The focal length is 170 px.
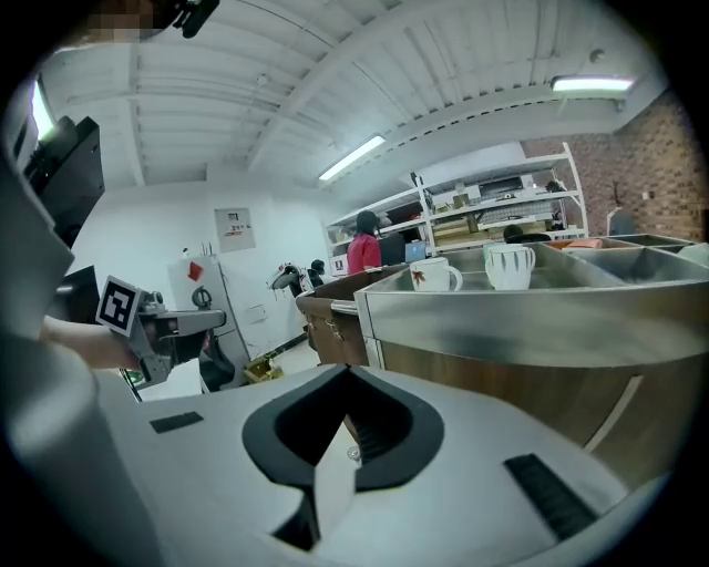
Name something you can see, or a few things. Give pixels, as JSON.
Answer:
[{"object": "printed mug", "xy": [434, 276]}, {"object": "ribbed white mug", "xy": [510, 267]}]

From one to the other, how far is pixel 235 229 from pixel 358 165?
97.51 inches

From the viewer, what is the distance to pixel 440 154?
213.2 cm

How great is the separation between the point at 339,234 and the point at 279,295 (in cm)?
154.5

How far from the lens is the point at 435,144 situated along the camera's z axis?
2078 millimetres

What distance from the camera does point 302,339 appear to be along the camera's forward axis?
2.573m

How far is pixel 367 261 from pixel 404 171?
2337 mm

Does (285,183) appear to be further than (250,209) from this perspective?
Yes

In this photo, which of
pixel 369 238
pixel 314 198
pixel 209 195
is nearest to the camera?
pixel 369 238

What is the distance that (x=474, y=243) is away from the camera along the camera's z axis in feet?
5.525

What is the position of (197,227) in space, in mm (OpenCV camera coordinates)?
(-1807, -653, 1537)

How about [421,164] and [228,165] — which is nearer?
[228,165]

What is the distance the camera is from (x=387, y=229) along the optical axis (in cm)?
244.7

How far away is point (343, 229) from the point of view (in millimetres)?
3086

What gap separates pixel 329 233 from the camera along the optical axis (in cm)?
331.9

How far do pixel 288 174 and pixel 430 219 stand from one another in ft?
8.284

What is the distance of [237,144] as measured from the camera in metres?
1.519

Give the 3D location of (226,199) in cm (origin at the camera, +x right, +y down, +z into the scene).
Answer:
(-161.1, -108.2, 177.6)
